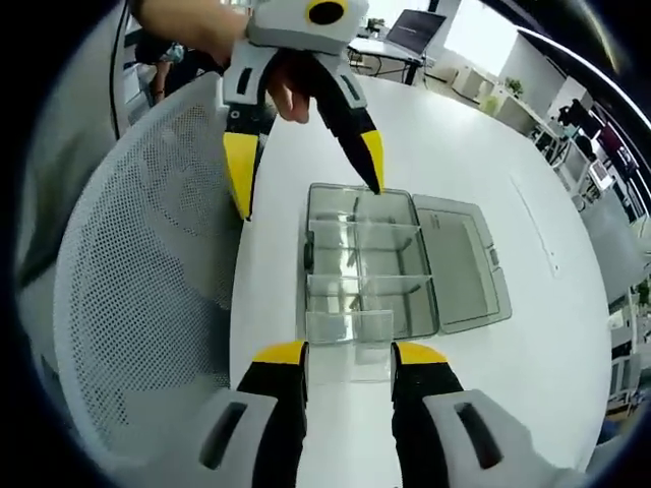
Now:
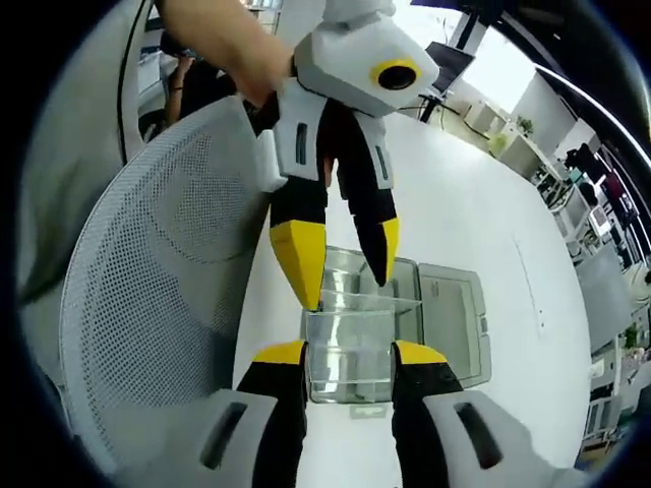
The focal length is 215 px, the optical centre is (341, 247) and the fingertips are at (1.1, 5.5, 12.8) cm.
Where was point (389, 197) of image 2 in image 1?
[365, 116]
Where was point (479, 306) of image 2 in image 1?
[486, 238]
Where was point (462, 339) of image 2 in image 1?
[473, 274]
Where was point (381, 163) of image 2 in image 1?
[350, 87]
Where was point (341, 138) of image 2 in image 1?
[305, 78]
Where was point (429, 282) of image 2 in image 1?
[428, 214]
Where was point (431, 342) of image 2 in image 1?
[440, 277]
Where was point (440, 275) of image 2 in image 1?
[439, 207]
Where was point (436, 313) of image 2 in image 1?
[440, 245]
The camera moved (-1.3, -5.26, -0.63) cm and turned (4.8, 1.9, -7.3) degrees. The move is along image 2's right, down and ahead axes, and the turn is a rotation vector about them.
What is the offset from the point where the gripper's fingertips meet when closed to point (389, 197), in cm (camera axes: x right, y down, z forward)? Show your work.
Match in image 1: (365, 116)
Lens distortion: too large to triangulate
Depth by eye ≈ 15.1 cm
Right of the camera ≈ 3.5 cm
Down from the camera ≈ -3.6 cm
From the fingertips = (right, down, depth) − fingertips = (3.5, -3.6, 15.1) − (1.1, 5.5, 12.8) = (2.4, -9.1, 2.3) cm
Is that point where the fingertips would close? no
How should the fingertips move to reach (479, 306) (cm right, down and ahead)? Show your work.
Match in image 1: (486, 238)
Lens distortion: too large to triangulate
Depth by eye ≈ 25.4 cm
Right of the camera ≈ 19.8 cm
Down from the camera ≈ 8.5 cm
From the fingertips = (right, down, depth) − fingertips = (19.8, 8.5, 25.4) − (1.1, 5.5, 12.8) = (18.7, 3.0, 12.6) cm
Is that point where the fingertips would close? no
